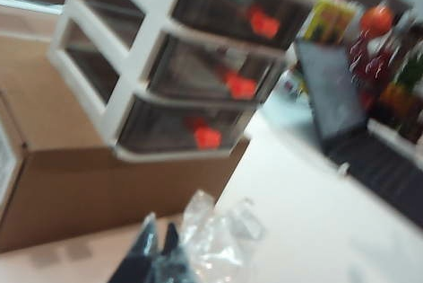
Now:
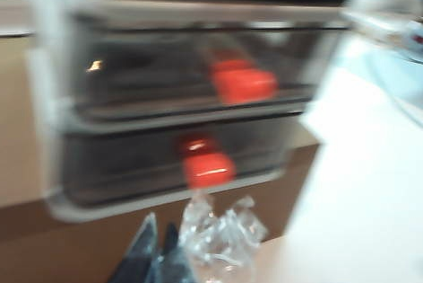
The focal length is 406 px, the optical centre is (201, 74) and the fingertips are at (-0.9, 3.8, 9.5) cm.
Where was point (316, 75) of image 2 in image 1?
[264, 91]
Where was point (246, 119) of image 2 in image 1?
[227, 112]
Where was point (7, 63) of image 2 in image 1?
[35, 57]
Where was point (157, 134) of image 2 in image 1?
[187, 111]
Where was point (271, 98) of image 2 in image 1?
[251, 97]
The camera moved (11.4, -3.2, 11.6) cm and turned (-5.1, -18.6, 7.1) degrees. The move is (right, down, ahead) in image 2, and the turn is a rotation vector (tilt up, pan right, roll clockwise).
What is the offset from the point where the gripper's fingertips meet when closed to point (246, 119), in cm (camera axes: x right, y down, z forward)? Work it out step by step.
Match in image 1: (227, 112)
Lens distortion: small
Without the rotation = (227, 112) rotated by (5.1, 18.6, -7.1) degrees = (369, 65)
Shift in x = 369 − 246 = 123 px
Pixels from centre = 369 − 201 = 168 px
Depth = (focal length × move right − pixels from centre × move ahead) ÷ shift = (406 × 11.4 − 168 × 11.6) ÷ 123 = (4628.4 − 1948.8) ÷ 123 = 2679.6 ÷ 123 = 21.8 cm
Right of the camera = (x − centre x) × depth ÷ focal length = (246 − 201) × 21.8 ÷ 406 = 2.4 cm
Down from the camera = (y − centre y) × depth ÷ focal length = (119 − 74) × 21.8 ÷ 406 = 2.4 cm
Offset = (right, down, depth) − fingertips = (2.4, 2.4, 21.8) − (-0.9, 3.8, 9.5) = (3.3, -1.4, 12.3) cm
Between the fingers? no
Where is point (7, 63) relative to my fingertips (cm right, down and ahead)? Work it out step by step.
Match in image 1: (35, 57)
Lens distortion: small
Without the rotation = (35, 57) rotated by (5.1, 18.6, -7.1) degrees = (172, 34)
Shift in x = 172 − 7 = 165 px
Pixels from centre = 172 − 201 = -29 px
Depth = (focal length × move right − pixels from centre × move ahead) ÷ shift = (406 × 11.4 − (-29) × 11.6) ÷ 165 = (4628.4 − (-336.4)) ÷ 165 = 4964.8 ÷ 165 = 30.1 cm
Right of the camera = (x − centre x) × depth ÷ focal length = (7 − 201) × 30.1 ÷ 406 = -14.4 cm
Down from the camera = (y − centre y) × depth ÷ focal length = (63 − 74) × 30.1 ÷ 406 = -0.8 cm
Offset = (right, down, depth) − fingertips = (-14.4, -0.8, 30.1) − (-0.9, 3.8, 9.5) = (-13.5, -4.6, 20.6) cm
Between the fingers? no
